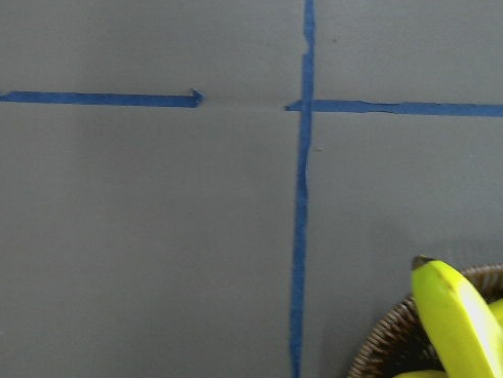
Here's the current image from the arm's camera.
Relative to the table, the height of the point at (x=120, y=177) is 0.0 centimeters.
